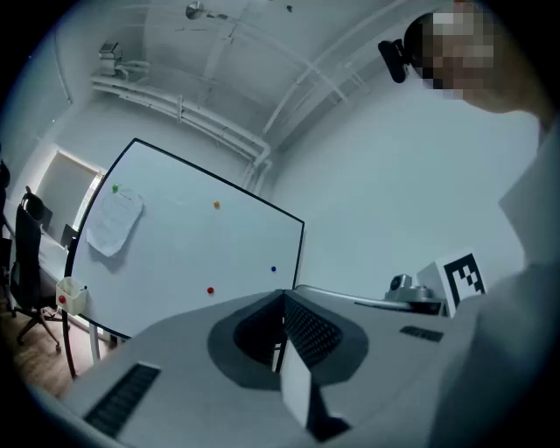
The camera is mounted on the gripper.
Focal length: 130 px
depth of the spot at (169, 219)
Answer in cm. Approximately 48.0cm.
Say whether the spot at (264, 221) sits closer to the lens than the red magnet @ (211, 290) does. no
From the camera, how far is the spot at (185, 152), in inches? The camera is 53.2in from the spot at (185, 152).
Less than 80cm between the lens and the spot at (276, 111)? no
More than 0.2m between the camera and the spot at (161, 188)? yes
